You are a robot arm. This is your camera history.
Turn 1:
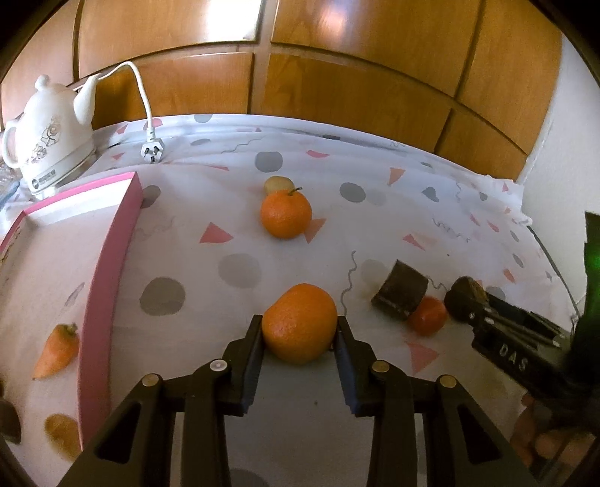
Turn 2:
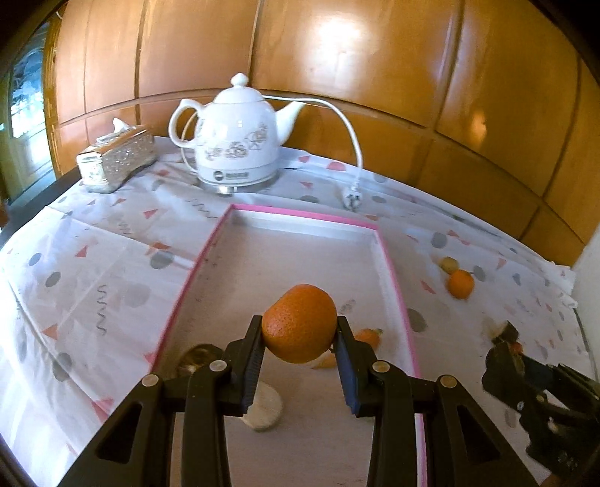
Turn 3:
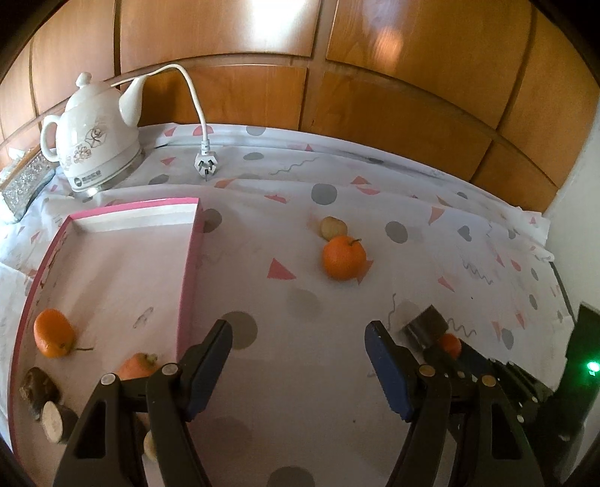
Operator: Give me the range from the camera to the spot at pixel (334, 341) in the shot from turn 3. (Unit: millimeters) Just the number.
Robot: 167
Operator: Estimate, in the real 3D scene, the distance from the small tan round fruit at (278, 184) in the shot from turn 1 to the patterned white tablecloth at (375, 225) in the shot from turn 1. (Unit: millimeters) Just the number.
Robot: 100
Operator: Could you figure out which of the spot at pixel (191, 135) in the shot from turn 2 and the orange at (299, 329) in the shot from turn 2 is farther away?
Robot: spot at pixel (191, 135) in the shot from turn 2
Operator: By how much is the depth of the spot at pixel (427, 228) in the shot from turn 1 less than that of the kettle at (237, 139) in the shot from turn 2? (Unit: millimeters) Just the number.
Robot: 61
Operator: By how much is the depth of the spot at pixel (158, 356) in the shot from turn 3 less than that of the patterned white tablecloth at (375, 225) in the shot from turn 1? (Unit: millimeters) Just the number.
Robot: 83
